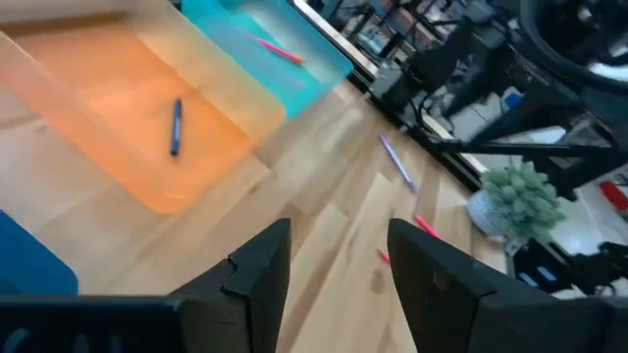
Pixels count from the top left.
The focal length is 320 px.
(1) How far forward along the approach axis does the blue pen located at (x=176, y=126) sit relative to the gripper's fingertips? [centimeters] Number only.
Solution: 26.2
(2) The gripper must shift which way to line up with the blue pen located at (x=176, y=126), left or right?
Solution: left
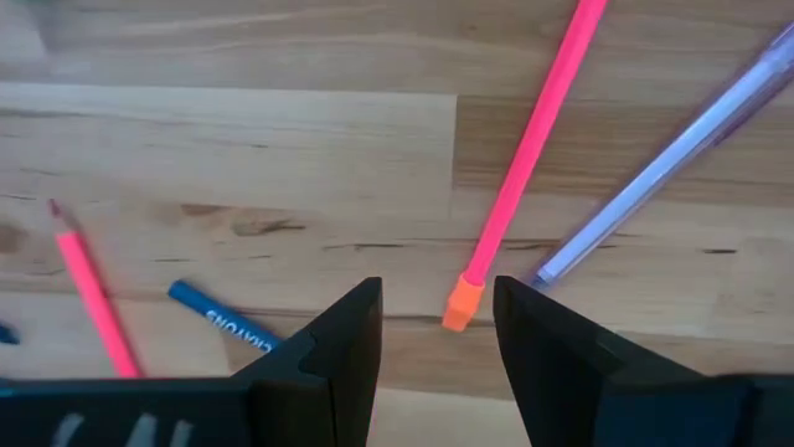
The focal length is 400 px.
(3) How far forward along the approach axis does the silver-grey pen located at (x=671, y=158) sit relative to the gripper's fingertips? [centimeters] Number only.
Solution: 3.0
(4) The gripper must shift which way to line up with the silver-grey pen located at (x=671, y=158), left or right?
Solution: right
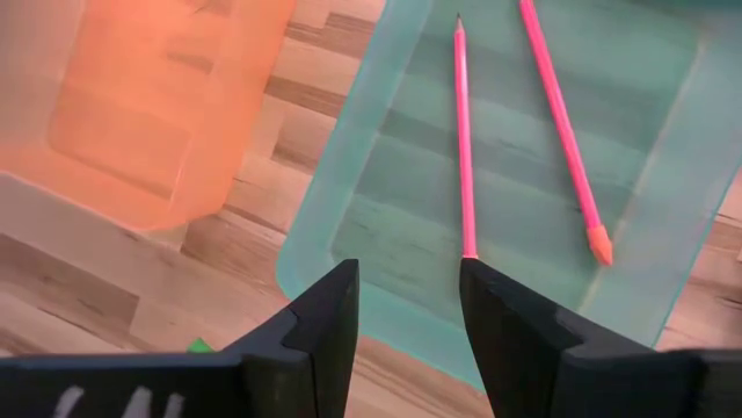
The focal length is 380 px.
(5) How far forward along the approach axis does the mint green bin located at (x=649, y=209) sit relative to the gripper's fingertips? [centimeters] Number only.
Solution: 12.7
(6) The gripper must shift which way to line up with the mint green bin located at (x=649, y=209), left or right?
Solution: right
